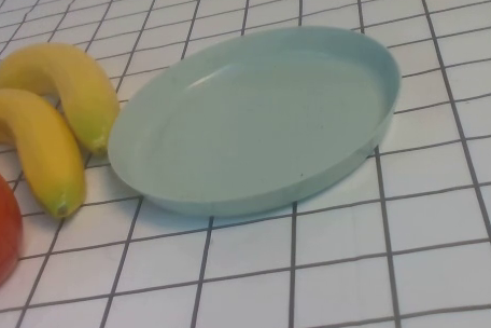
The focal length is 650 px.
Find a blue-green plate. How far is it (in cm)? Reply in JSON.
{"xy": [260, 120], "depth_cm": 44.0}
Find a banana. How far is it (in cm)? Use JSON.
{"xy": [16, 117], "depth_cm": 42.6}
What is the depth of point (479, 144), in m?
0.382
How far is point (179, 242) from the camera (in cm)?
37.0
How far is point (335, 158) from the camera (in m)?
0.390
